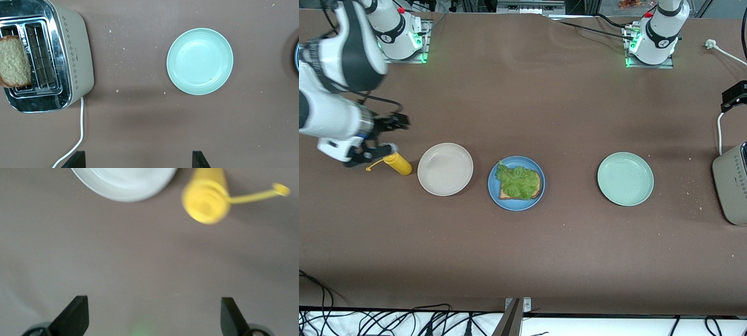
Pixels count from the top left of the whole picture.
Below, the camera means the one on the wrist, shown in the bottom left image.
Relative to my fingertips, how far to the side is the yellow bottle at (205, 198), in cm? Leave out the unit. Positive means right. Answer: 4.8
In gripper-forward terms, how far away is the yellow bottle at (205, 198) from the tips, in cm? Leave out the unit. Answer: 8.9
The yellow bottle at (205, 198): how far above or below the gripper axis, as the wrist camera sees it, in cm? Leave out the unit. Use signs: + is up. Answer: 7.3
